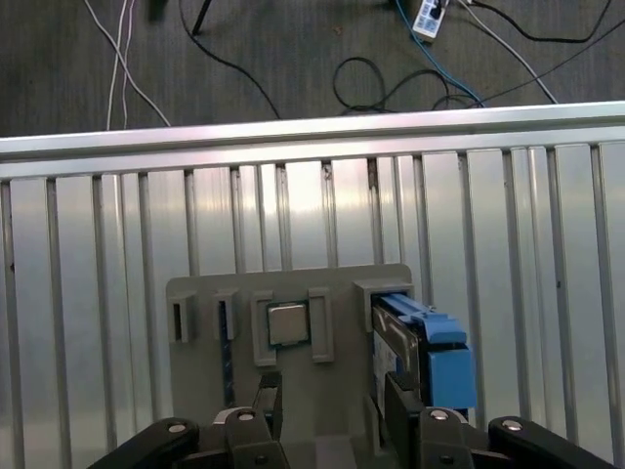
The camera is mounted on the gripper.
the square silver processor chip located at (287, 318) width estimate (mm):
31
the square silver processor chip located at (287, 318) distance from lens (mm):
317
